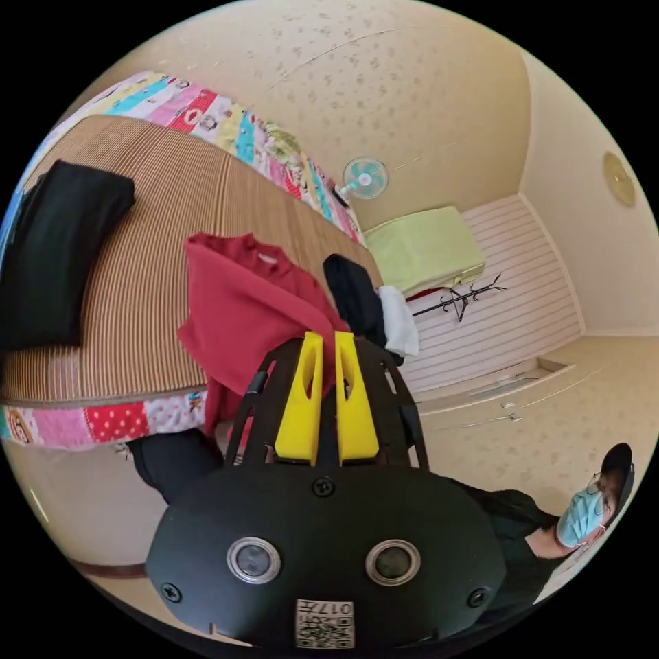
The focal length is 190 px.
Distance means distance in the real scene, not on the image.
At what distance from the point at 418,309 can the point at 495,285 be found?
110.2 cm

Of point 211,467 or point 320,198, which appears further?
point 320,198

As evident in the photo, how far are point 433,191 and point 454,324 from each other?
67.47 inches

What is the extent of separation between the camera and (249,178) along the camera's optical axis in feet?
1.87

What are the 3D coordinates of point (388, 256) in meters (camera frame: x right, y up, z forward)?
(0.699, 0.985, 2.219)

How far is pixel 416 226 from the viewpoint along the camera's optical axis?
2.07 meters

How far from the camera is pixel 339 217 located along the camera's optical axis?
1227 mm

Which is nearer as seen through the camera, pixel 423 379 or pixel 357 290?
pixel 357 290

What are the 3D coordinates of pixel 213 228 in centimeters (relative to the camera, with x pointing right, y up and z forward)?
(-30.8, 27.9, 40.4)

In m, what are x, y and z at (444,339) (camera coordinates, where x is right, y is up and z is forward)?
(1.525, -0.042, 2.381)

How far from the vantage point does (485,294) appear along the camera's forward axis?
6.772ft

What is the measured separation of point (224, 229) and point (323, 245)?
1.791ft

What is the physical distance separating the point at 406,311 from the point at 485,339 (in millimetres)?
1980

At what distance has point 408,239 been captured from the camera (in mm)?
2112

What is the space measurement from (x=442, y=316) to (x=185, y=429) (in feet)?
9.14

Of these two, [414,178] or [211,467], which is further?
[414,178]

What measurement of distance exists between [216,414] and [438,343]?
2699mm

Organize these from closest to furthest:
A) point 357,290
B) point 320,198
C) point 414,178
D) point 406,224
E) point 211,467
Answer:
point 211,467 < point 357,290 < point 320,198 < point 414,178 < point 406,224

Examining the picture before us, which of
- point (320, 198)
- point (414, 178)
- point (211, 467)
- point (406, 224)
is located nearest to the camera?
point (211, 467)

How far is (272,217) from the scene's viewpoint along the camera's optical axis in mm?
630

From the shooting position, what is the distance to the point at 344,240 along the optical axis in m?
1.16

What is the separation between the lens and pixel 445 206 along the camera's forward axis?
6.482 ft

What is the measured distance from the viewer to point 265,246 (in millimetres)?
540
